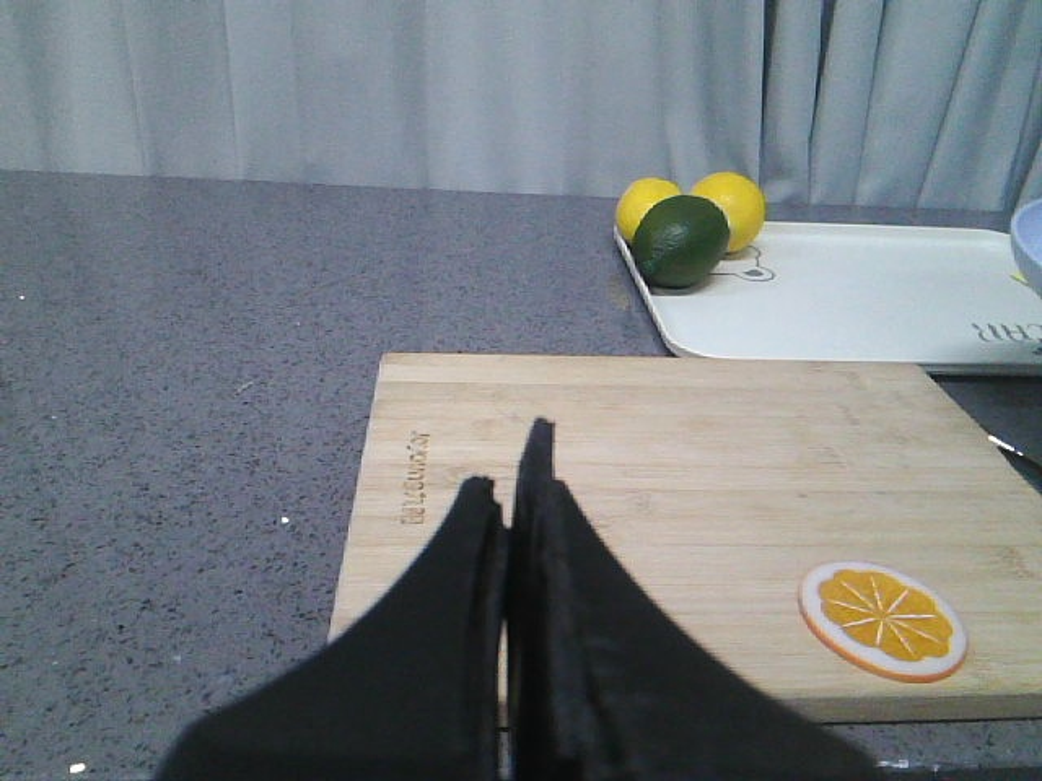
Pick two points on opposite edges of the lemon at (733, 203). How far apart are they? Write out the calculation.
Physical span ~ 6.2 cm
Endpoints: (714, 175), (755, 236)
Span in pixels = sqrt((755 - 714)**2 + (236 - 175)**2) = 73 px
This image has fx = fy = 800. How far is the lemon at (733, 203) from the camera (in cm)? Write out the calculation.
Distance = focal length * physical span / span in pixels = 800 * 6.2 / 73 = 67.9 cm
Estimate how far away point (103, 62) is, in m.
0.75
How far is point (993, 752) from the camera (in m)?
0.28
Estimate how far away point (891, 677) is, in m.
0.28
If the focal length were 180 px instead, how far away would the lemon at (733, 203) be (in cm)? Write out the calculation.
Distance = focal length * physical span / span in pixels = 180 * 6.2 / 73 = 15.3 cm
